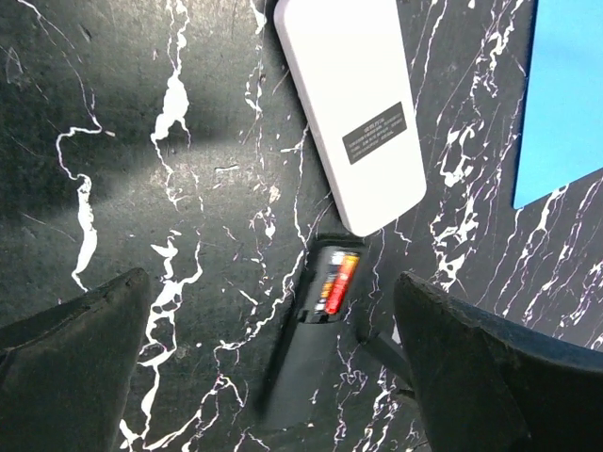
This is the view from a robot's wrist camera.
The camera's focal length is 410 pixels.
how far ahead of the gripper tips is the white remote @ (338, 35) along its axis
approx. 3.7 inches

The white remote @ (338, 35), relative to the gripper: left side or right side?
right

